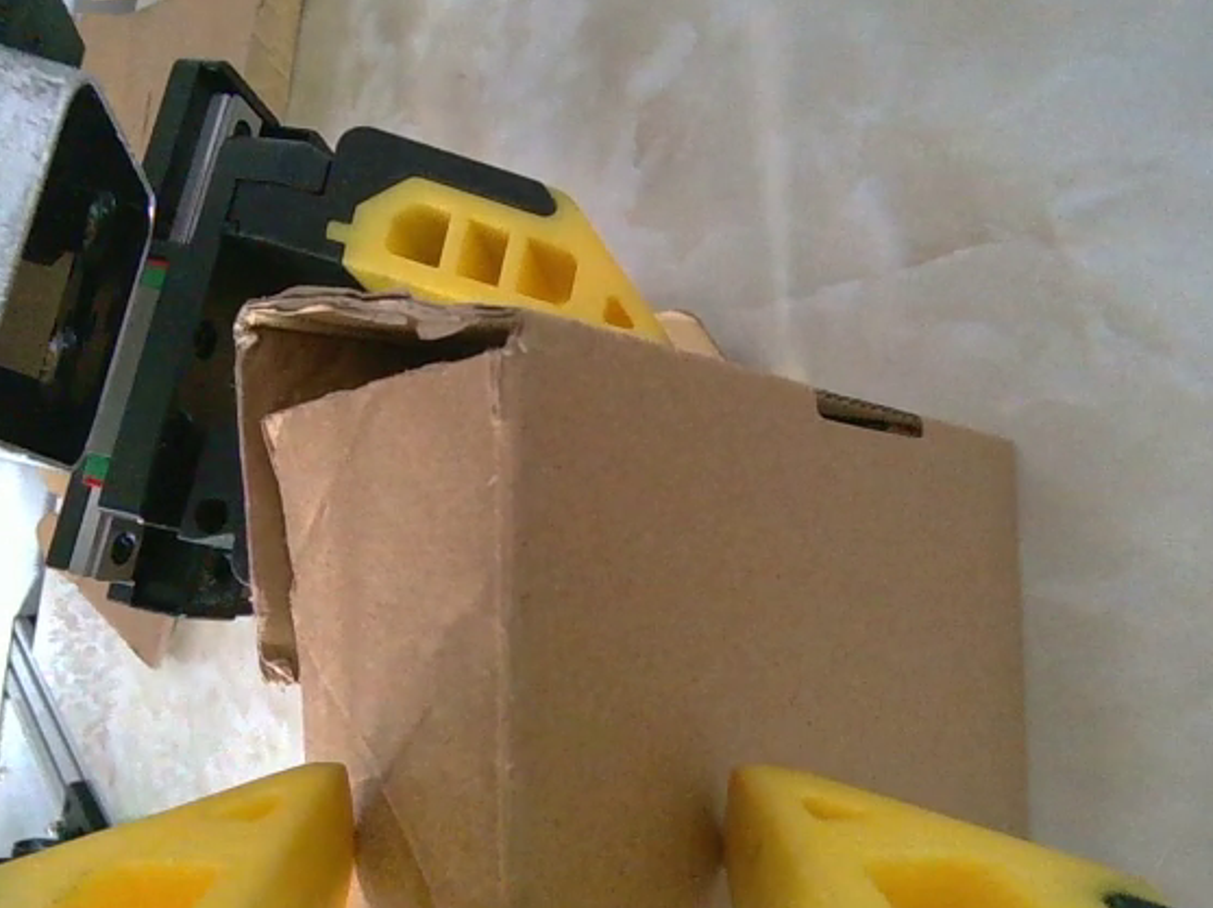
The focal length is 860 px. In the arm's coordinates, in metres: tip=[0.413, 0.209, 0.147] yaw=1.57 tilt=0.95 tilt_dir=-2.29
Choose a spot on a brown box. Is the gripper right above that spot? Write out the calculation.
Brown box: at (595, 571)
Going straight down, the gripper lands at: (541, 807)
Offset right in the image ≈ 0.012 m
Offset up in the image ≈ 0.025 m
Image right, in the arm's axes = (cos(yaw), sin(yaw)) = (cos(1.57), sin(1.57)) = (0.001, 1.000)
Image up, in the arm's axes = (-sin(yaw), cos(yaw)) = (-1.000, 0.001)
Move = offset right × image right + offset up × image up = 0.012 × (0.001, 1.000) + 0.025 × (-1.000, 0.001) = (-0.025, 0.012) m
Target = tip + move = (0.413, 0.209) + (-0.025, 0.012) = (0.388, 0.221) m
Distance to move = √((-0.025)² + 0.012²) = 0.028 m
Lined up (within 0.02 m)? 0.028 ≥ 0.02, so no
